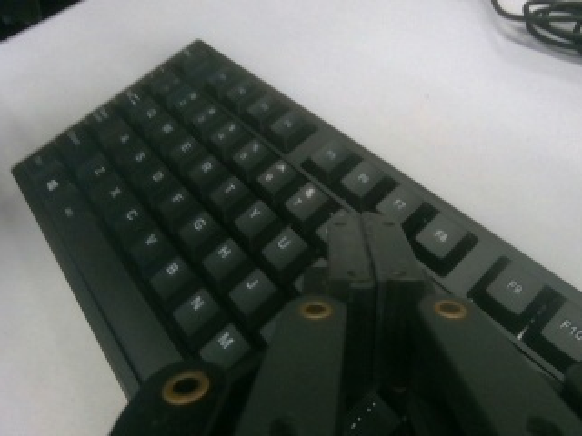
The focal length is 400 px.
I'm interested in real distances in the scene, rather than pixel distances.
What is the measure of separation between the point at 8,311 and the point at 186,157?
10.6 centimetres

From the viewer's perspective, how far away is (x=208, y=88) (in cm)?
21.1

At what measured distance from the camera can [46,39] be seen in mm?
325

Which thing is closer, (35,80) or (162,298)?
(162,298)

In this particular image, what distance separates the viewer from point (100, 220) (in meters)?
0.185

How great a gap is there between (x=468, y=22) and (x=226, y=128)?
0.519 feet

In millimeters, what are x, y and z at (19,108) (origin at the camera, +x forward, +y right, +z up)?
(281, -182, 74)

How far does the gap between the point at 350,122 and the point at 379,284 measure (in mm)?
142

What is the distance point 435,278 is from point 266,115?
10.7 cm

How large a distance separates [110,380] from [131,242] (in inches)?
2.13

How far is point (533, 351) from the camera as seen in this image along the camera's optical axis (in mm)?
108

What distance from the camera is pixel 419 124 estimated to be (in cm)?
19.1

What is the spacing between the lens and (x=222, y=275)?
5.79 inches

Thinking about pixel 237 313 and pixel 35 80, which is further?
pixel 35 80

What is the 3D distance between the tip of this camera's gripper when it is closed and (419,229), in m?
0.037

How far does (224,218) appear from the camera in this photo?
163mm

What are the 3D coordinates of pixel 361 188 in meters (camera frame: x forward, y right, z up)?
(0.150, 0.027, 0.011)

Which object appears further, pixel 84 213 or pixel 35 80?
pixel 35 80

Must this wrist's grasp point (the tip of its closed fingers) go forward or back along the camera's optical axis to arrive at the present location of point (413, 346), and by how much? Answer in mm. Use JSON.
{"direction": "back", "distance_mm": 40}

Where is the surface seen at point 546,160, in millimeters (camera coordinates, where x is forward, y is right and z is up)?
(163, 111, 25)

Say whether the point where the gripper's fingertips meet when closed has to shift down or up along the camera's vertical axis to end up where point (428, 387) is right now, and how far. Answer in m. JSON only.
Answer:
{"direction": "down", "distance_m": 0.022}

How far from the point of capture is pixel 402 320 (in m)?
0.076

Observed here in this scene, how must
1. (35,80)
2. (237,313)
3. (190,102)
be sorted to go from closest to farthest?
1. (237,313)
2. (190,102)
3. (35,80)

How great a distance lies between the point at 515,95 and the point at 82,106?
0.257 meters

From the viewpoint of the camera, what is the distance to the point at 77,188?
0.649 ft

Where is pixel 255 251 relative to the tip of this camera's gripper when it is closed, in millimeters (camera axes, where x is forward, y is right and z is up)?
(38, -31, -6)

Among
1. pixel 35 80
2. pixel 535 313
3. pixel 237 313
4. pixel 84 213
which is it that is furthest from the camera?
pixel 35 80
